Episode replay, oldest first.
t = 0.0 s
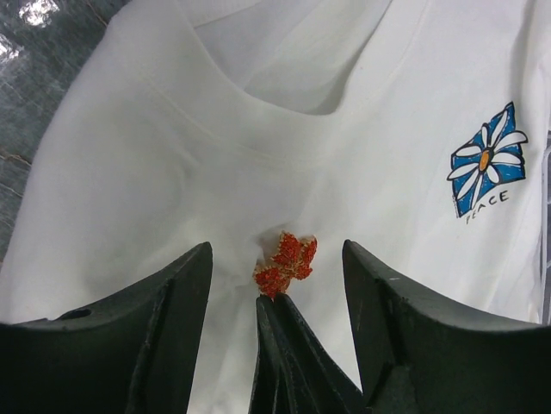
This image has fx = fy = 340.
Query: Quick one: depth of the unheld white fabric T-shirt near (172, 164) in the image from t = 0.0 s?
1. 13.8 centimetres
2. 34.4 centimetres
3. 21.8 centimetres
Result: 1
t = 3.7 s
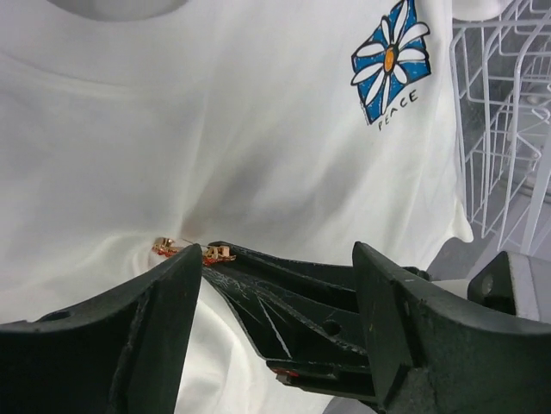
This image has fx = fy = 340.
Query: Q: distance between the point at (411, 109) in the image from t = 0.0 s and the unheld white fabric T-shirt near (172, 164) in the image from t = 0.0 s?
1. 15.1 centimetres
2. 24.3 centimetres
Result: 1
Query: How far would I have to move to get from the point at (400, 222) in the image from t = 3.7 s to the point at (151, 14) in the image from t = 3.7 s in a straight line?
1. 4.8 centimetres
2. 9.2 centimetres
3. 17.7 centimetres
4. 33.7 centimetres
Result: 4
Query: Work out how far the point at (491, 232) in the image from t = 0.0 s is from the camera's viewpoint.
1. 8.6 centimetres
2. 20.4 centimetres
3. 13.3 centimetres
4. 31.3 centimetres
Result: 4
